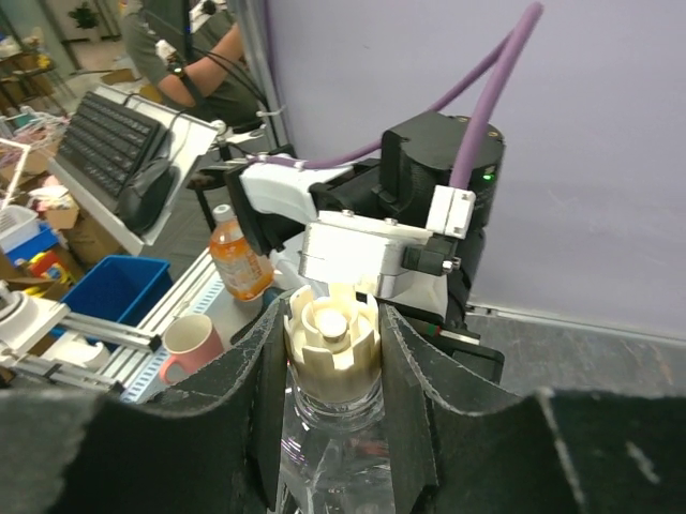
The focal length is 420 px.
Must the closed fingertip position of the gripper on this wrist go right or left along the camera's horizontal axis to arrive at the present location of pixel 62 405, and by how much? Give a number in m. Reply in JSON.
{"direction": "left", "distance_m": 0.021}

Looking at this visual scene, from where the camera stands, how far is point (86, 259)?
234.5 centimetres

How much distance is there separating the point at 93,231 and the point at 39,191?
0.621m

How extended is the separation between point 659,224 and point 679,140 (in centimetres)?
13.0

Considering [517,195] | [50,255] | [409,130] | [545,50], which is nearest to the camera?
[409,130]

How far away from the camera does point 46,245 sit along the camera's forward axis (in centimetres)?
217.0

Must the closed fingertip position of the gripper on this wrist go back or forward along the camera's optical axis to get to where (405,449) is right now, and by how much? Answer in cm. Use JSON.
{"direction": "back", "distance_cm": 5.6}

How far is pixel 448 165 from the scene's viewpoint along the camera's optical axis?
0.210 meters

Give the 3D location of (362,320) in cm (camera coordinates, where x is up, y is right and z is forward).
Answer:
(-2.0, 0.7, 13.3)

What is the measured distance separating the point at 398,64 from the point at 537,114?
0.204 meters

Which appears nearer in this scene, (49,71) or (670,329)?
(670,329)

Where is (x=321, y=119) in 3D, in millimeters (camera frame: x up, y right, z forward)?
(232, -33, 699)

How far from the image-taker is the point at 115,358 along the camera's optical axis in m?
0.807

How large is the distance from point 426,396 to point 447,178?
15.7 centimetres

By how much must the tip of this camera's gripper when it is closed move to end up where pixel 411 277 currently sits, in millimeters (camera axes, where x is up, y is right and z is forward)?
(12, 31, 28)

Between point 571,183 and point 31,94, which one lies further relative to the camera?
point 31,94

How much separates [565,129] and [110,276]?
5.480 feet

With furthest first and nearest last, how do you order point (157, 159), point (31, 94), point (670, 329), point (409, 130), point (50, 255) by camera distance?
point (31, 94)
point (50, 255)
point (670, 329)
point (157, 159)
point (409, 130)

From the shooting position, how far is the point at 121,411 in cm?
3.9

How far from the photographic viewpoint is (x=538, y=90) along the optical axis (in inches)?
21.54

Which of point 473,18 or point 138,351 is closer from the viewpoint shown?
point 473,18

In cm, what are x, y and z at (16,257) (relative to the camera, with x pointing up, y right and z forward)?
(0.2, -160.3, 204.7)

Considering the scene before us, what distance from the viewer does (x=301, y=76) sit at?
66.1 centimetres

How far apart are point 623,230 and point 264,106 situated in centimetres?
59.3

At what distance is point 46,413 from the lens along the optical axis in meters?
0.033

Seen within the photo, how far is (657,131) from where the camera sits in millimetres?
525

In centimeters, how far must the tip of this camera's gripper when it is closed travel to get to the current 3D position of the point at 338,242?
3.0
